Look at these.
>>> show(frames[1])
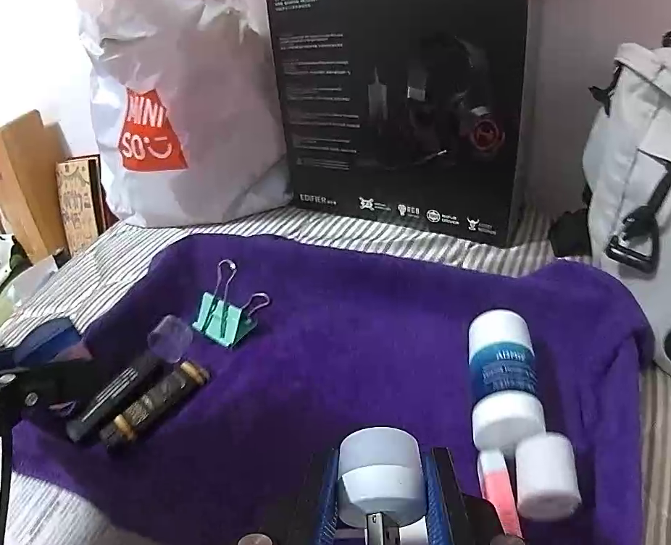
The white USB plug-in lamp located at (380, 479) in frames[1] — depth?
97 millimetres
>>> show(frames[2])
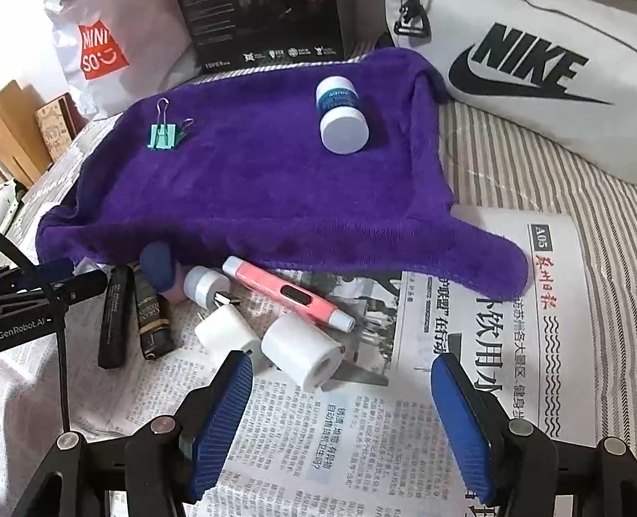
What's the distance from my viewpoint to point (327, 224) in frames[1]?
416 millimetres
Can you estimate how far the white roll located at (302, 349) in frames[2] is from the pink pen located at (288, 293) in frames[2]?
41 millimetres
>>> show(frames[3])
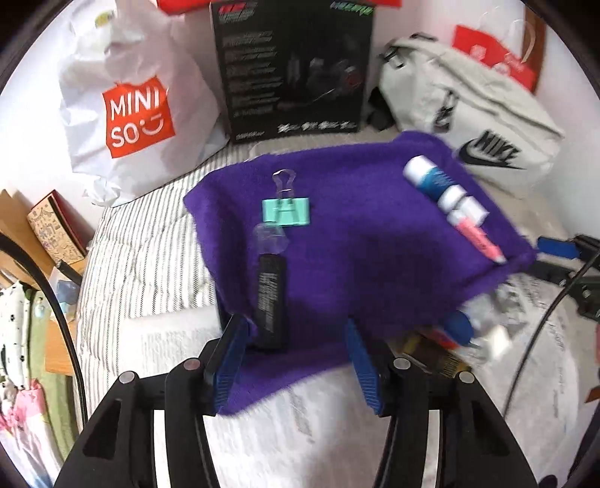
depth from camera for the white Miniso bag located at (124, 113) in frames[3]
152 millimetres
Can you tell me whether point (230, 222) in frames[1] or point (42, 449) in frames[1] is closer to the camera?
point (42, 449) in frames[1]
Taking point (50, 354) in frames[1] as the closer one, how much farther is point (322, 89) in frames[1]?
189 millimetres
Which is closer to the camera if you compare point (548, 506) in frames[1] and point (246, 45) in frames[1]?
point (548, 506) in frames[1]
